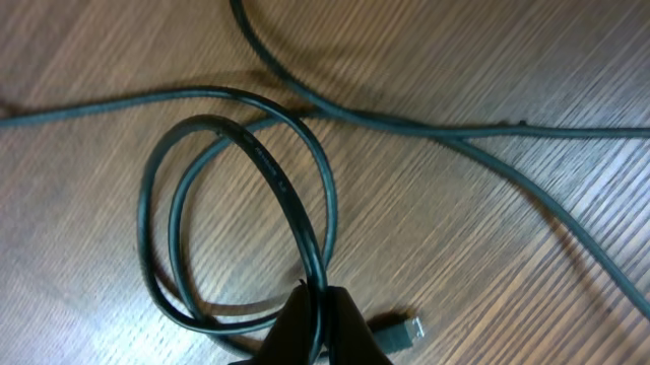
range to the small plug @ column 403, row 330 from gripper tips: 3.8 in
